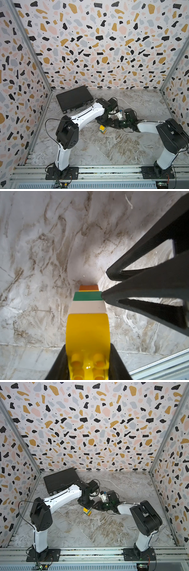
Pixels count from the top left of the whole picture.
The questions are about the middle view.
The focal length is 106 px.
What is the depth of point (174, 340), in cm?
23.4
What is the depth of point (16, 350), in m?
0.248
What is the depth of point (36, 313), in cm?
20.7
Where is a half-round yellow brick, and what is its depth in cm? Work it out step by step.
Location: (87, 329)
Endpoints: (65, 346), (110, 346)
Apparent size = 110 - 65 = 45 px
Real size ~ 3.3 cm
Depth = focal length * real size / apparent size = 106 * 3.3 / 45 = 7.8 cm
